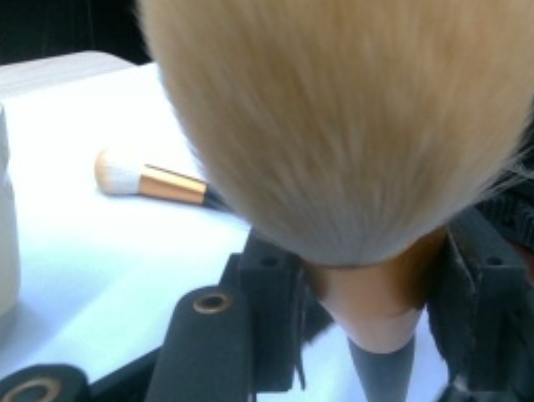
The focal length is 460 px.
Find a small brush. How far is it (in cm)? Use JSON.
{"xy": [129, 175], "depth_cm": 31.6}
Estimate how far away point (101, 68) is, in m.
0.54
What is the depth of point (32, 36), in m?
1.17
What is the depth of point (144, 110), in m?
0.44
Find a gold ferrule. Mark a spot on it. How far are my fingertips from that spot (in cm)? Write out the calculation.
Where the fingertips would meet: at (358, 230), depth ≈ 11.4 cm
Gold ferrule: at (167, 184), depth ≈ 32.5 cm
Forward = object depth − fingertip depth = 32.5 − 11.4 = 21.1 cm
Right of the fingertips ≈ -11.9 cm
Down from the fingertips ≈ -1.9 cm
Total distance = √(forward² + right² + down²) = √(21.1² + (-11.9)² + (-1.9)²) = 24.3 cm
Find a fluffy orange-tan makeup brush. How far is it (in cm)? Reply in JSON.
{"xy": [352, 57], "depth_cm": 4.9}
